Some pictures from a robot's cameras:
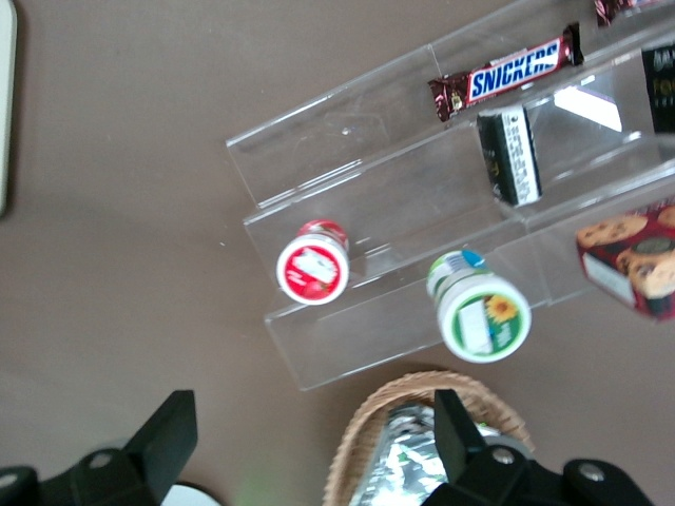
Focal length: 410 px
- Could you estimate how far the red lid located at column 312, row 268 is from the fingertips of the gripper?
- 6.4 inches
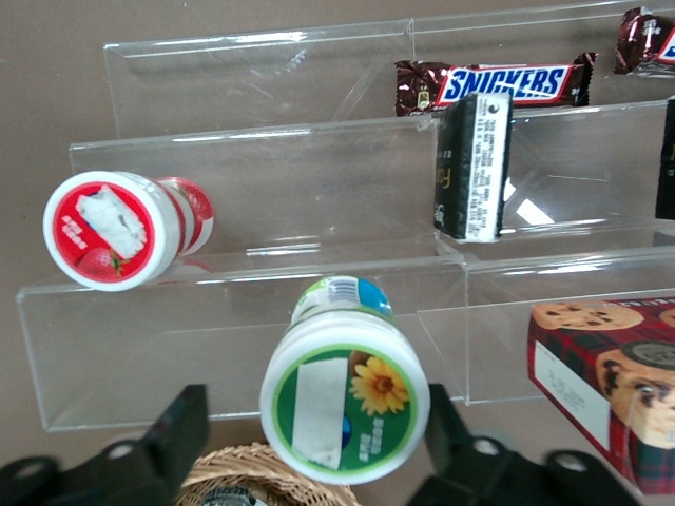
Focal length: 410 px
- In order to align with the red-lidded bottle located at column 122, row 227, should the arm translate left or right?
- left
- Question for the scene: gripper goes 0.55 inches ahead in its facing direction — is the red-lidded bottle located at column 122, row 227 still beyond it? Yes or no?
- yes
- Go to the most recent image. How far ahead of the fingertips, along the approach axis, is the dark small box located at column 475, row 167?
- 2.4 inches
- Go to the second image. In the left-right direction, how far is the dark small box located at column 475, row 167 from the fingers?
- right by 3.0 inches
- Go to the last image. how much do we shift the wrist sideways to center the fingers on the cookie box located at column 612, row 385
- right by 4.1 inches
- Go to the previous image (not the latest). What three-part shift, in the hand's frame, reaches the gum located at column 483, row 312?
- right by 3.8 inches, up by 0.2 inches, forward by 3.9 inches
